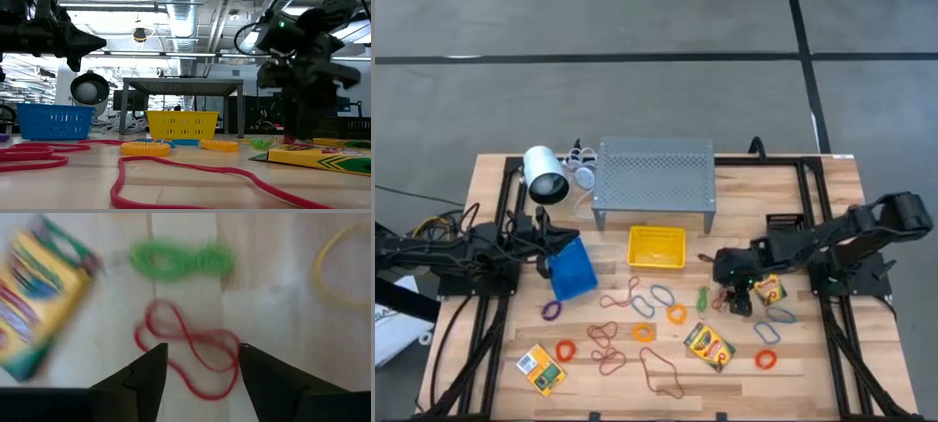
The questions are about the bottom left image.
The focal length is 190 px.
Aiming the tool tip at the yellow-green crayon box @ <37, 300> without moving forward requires 119 millimeters left and 20 millimeters up.
